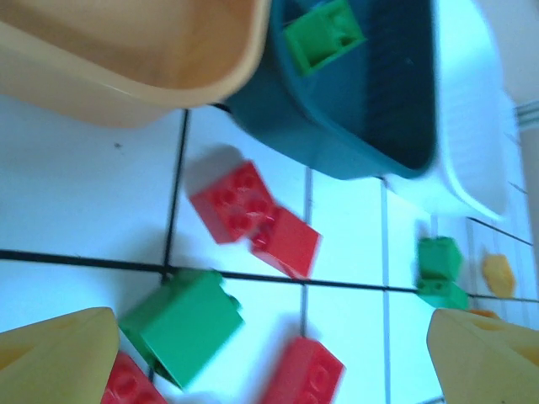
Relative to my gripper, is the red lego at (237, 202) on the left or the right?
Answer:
left
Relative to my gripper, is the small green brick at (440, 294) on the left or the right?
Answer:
right
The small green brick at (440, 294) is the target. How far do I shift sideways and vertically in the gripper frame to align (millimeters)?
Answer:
156 right, then 136 down
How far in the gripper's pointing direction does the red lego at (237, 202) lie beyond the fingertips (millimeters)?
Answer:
91
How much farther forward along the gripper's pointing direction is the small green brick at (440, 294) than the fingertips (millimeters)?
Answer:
166
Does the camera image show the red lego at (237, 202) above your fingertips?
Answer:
yes
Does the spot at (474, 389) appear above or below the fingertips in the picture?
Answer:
below
